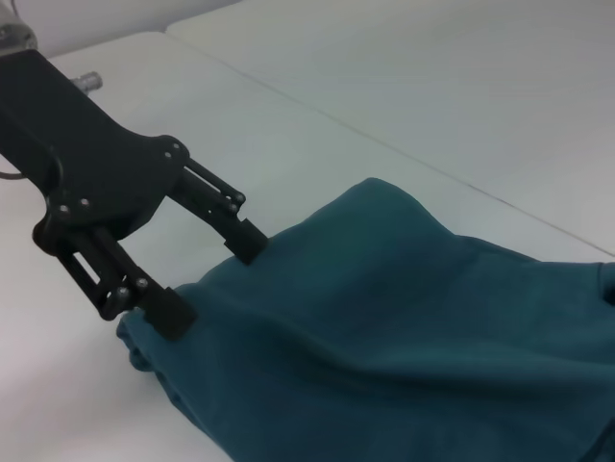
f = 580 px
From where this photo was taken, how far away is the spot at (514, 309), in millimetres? 399 millimetres.
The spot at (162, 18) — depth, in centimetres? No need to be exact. It's about 98 centimetres away.
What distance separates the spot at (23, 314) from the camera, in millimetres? 424 millimetres or so.
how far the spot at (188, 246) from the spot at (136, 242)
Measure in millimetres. approx 45 millimetres
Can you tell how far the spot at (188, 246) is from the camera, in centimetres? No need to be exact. I'd say 47 centimetres.
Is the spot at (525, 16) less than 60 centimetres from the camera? nope
